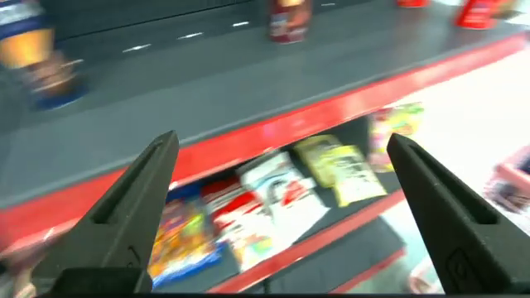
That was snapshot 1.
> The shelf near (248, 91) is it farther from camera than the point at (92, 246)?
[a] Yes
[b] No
[a]
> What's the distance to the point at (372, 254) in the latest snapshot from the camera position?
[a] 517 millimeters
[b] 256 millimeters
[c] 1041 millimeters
[c]
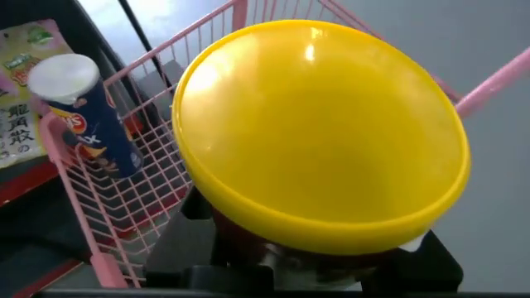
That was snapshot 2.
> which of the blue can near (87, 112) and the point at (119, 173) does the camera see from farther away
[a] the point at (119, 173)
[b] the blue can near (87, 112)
[a]
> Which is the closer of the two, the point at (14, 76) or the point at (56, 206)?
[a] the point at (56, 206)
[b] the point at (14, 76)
[b]
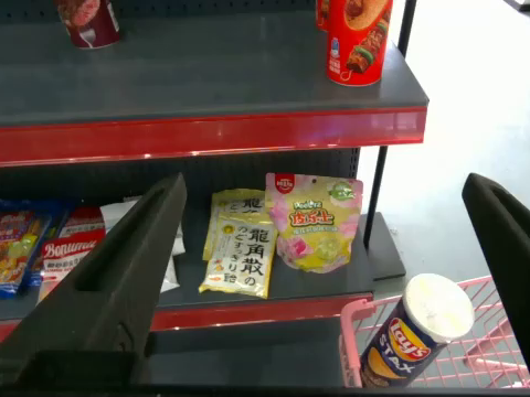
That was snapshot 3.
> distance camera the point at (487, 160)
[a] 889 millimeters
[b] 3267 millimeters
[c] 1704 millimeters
[c]
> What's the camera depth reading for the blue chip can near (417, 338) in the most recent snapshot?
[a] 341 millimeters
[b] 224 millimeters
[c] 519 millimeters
[a]
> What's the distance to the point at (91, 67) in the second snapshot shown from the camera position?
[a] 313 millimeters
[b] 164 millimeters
[a]
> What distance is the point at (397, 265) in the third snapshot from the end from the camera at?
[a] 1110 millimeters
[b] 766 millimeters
[a]
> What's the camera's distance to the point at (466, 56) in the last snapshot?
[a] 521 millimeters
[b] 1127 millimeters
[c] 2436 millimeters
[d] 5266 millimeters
[c]
